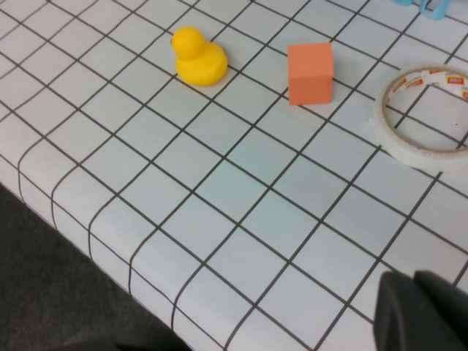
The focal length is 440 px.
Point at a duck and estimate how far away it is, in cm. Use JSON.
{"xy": [202, 60], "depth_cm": 39.6}
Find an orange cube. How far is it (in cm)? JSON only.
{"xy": [309, 60], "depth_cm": 36.0}
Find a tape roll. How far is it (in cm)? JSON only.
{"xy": [450, 78], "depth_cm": 36.8}
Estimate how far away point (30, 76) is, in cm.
44.0
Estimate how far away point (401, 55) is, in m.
0.399
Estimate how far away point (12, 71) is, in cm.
44.6
